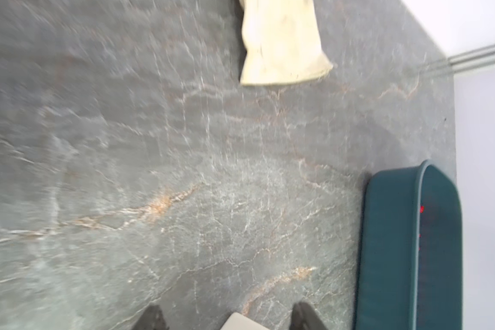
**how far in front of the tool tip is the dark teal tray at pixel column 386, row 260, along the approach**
0.172 meters.

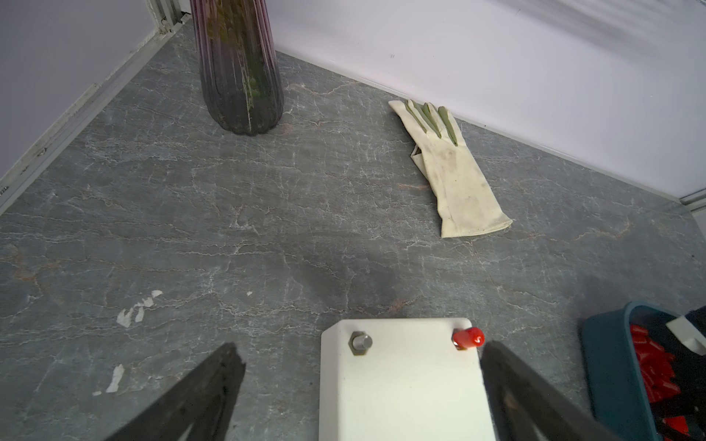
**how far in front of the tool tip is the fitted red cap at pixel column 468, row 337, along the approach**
0.059 meters.

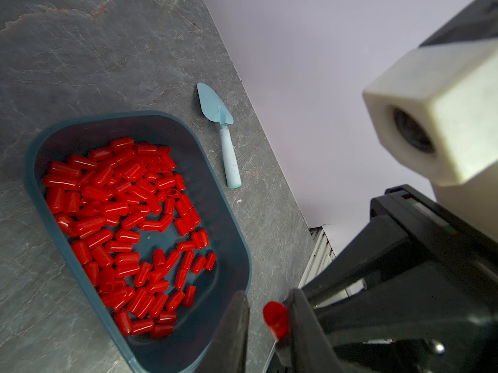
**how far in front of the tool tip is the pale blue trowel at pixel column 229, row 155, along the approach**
0.294 meters.

